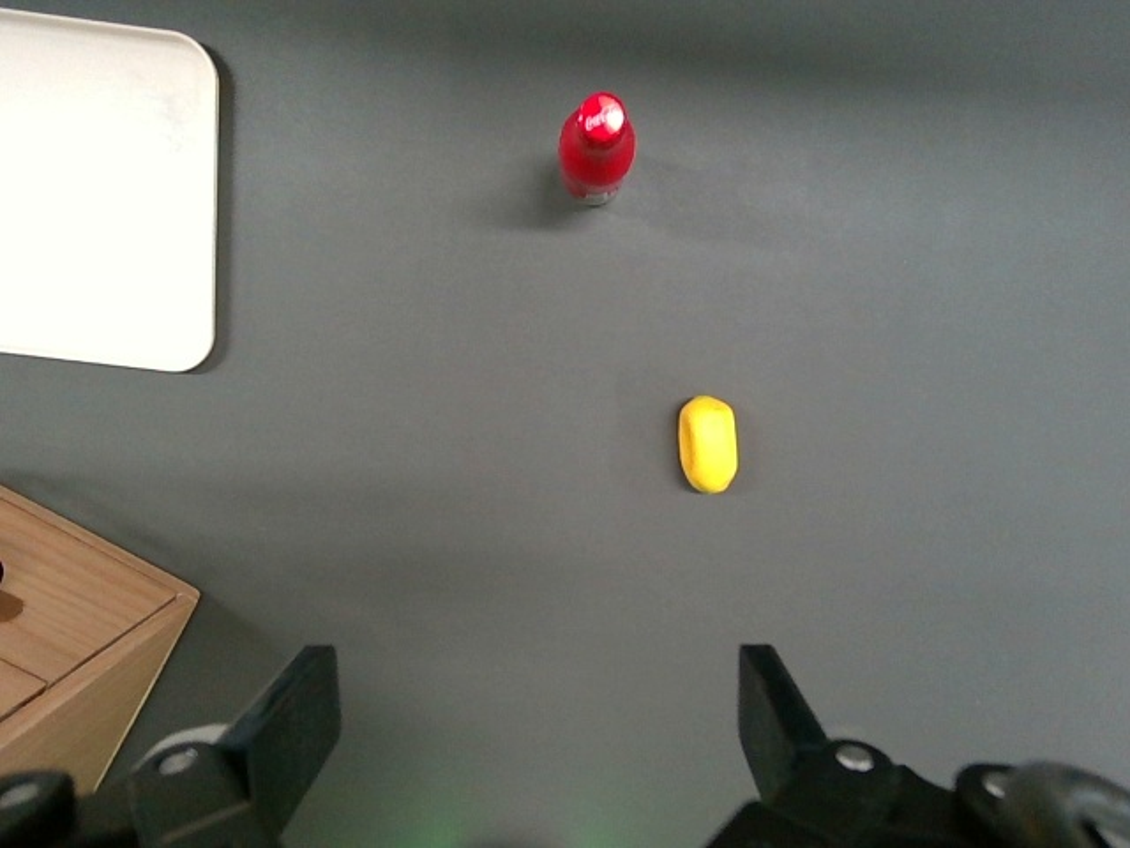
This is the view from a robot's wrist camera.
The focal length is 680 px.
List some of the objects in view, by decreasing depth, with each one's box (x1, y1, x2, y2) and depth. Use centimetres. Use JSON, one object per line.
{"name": "yellow block", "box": [678, 396, 738, 493], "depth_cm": 55.3}
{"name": "white tray", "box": [0, 9, 219, 371], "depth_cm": 54.4}
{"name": "wooden drawer box", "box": [0, 488, 198, 791], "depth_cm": 51.4}
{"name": "red bottle", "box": [558, 92, 636, 205], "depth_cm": 38.1}

